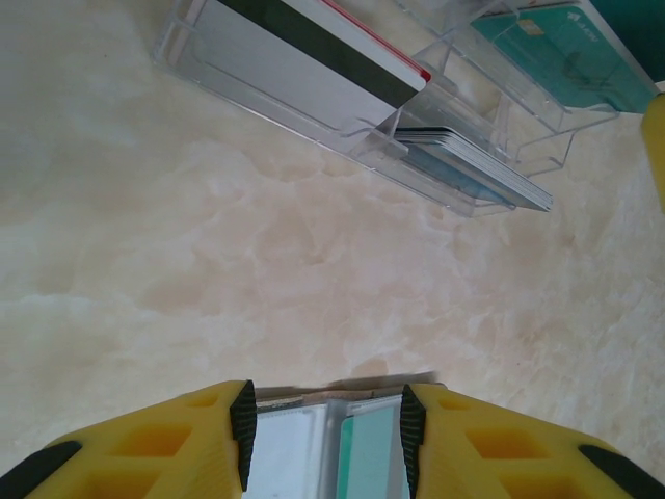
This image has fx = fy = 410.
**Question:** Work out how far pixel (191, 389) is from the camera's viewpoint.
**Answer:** 0.178 m

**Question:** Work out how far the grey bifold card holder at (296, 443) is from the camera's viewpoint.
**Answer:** 0.198 m

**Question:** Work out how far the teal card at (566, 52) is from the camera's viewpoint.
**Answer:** 0.169 m

